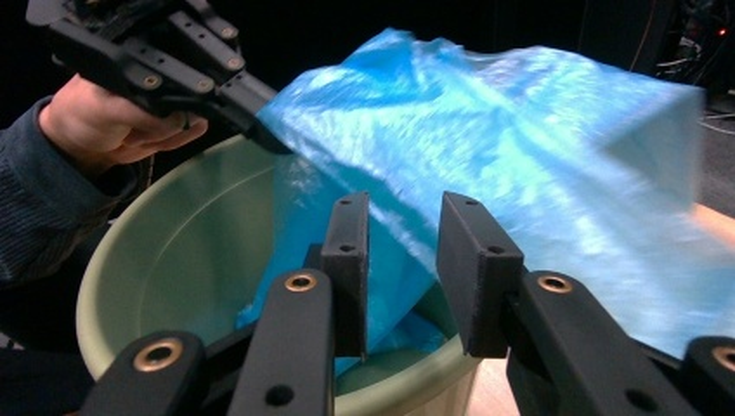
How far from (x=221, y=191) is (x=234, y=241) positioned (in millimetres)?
37

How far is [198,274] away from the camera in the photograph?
24.3cm

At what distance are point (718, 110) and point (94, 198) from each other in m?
2.292

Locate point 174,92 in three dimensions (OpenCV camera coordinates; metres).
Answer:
(-0.091, -0.054, 0.176)

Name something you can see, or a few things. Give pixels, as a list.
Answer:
- blue bag (520, 163)

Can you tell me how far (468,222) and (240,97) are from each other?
133mm

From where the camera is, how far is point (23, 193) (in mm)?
254

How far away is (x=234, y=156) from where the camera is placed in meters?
0.260

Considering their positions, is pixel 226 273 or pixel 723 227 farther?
pixel 723 227

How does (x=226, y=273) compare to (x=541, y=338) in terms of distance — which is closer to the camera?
(x=541, y=338)

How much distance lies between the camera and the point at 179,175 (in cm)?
23.7

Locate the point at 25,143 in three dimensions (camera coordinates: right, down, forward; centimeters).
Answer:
(-22.2, -4.2, 24.3)

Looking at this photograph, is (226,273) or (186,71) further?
(226,273)

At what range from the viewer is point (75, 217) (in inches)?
10.62

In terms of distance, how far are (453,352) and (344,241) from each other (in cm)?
6.3

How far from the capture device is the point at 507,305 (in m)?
0.075

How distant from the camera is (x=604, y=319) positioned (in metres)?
0.060

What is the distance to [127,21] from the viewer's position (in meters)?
0.180
